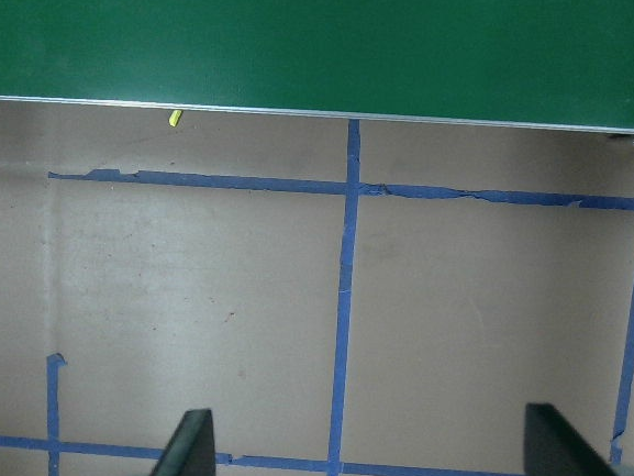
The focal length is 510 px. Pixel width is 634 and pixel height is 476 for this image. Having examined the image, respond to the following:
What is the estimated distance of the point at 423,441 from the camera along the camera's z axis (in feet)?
1.44

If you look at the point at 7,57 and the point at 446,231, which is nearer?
the point at 7,57

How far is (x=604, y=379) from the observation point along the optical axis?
1.388 ft

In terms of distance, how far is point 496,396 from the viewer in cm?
43.0

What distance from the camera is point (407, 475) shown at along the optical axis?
0.44m

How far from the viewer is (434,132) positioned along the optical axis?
0.41 metres

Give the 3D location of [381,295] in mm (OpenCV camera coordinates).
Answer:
(54, 48, 425)

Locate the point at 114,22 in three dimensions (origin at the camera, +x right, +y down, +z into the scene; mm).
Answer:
(-135, -144, 341)

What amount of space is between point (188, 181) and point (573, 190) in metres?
0.31

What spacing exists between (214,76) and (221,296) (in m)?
0.18

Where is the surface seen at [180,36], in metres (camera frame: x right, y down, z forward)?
(-0.091, -0.134, 0.339)

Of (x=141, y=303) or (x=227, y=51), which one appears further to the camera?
(x=141, y=303)

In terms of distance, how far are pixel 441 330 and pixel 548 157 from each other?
166 mm

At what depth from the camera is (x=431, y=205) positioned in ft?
1.36

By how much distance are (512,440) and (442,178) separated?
0.23m

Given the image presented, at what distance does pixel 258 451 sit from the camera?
449mm

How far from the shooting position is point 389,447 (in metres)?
0.44

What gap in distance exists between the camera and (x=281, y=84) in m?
0.34

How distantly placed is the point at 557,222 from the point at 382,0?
0.22m

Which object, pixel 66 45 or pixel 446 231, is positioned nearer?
pixel 66 45

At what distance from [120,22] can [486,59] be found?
0.24m
